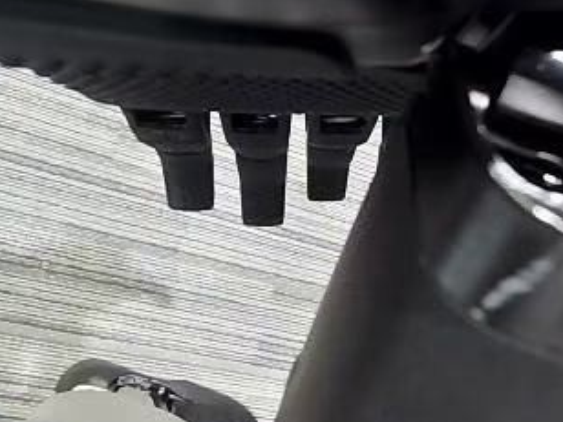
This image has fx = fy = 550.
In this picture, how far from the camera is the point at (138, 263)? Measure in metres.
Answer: Around 0.61 m.
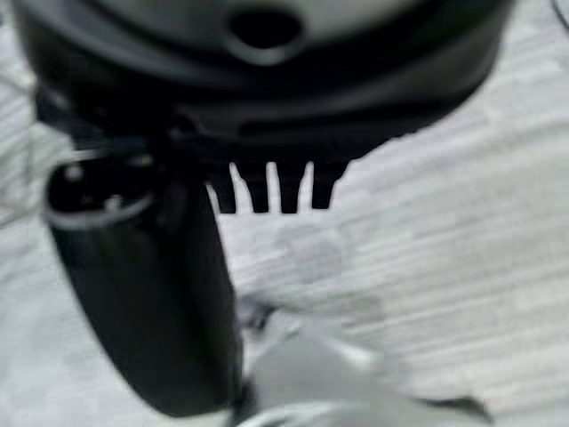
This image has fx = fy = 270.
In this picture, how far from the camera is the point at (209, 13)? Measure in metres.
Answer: Around 0.04 m.
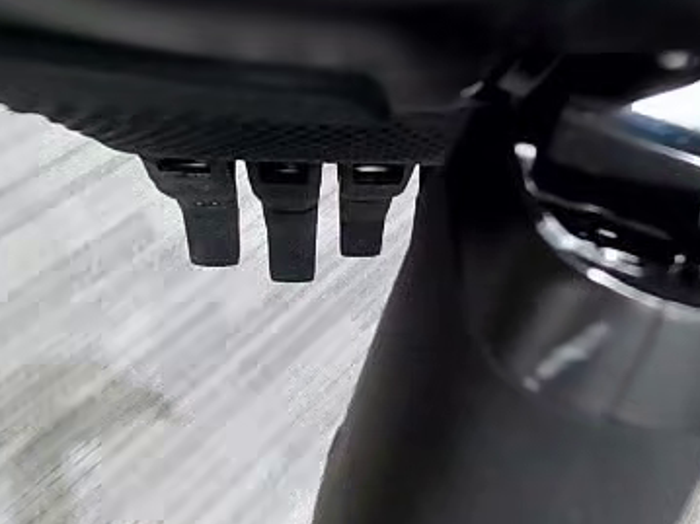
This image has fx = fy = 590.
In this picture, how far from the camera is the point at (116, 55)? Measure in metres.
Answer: Around 0.06 m.
